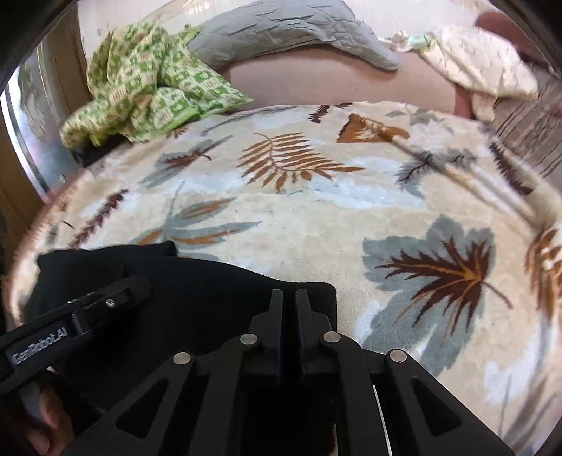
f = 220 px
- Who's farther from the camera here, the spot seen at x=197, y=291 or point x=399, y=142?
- Point x=399, y=142.
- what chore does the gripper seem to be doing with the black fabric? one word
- folding
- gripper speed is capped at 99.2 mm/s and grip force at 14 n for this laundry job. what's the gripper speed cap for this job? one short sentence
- the gripper speed is capped at 99.2 mm/s.
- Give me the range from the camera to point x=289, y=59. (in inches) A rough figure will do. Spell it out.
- Seventeen inches.
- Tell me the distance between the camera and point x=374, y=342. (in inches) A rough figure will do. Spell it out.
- Five inches.
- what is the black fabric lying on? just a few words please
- a leaf-patterned cloth
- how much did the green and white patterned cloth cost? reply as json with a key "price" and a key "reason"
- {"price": null, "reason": "can't tell the price from a photo"}
